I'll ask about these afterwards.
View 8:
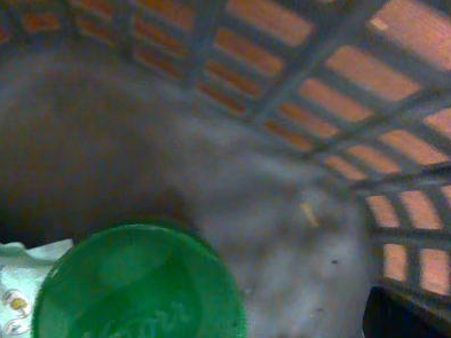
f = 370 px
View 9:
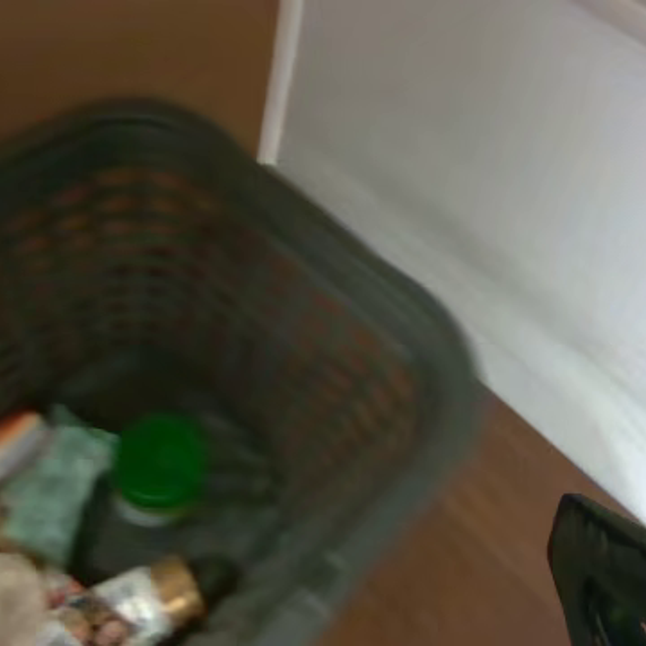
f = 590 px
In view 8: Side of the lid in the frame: left.
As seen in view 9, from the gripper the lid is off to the left.
